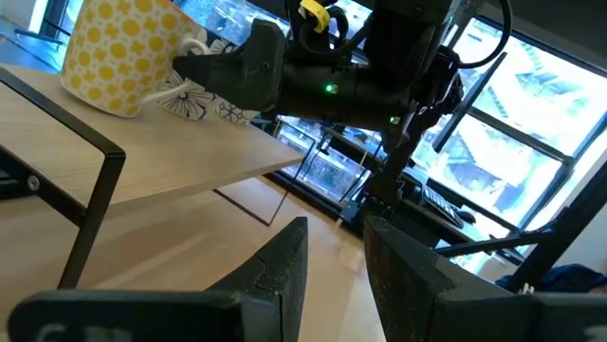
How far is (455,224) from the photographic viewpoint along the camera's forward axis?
4.044 feet

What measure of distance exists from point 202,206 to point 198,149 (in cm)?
24.0

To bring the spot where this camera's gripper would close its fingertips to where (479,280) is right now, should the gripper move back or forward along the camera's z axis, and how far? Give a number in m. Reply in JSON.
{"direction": "back", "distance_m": 0.047}

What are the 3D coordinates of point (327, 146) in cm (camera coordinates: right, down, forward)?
(9.7, -12.4, 139.8)

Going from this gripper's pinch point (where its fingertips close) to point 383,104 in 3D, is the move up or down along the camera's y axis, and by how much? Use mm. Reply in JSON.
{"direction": "up", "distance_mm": 79}

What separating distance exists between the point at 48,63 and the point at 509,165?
4.830 meters

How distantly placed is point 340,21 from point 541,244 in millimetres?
711

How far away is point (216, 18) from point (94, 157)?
355.8cm

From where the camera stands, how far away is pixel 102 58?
23.9 cm

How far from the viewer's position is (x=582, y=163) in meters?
2.785

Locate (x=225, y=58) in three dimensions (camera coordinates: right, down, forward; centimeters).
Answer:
(-6.9, -9.8, 26.1)

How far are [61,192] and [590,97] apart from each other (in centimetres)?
381.1

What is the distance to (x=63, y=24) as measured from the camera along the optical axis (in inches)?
143.94

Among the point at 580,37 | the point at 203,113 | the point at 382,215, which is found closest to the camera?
the point at 203,113

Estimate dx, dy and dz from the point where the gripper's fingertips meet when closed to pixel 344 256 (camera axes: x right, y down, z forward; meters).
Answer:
(0.067, 0.148, 0.510)

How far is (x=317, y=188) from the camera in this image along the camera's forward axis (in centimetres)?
89.0

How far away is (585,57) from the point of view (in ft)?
8.616

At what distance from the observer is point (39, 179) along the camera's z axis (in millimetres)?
158

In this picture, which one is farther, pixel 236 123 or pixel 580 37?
pixel 580 37

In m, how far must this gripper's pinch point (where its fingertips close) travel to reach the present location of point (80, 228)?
0.132

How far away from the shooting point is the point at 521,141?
2.958 metres

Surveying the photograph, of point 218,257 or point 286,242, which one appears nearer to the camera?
point 286,242

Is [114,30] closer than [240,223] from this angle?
Yes

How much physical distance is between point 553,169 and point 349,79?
3.549 m

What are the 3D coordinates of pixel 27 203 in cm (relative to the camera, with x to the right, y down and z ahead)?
(-30.9, 3.3, 33.6)

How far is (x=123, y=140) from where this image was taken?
24.0 centimetres

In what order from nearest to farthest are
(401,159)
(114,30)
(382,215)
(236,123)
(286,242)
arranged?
(286,242)
(114,30)
(236,123)
(401,159)
(382,215)
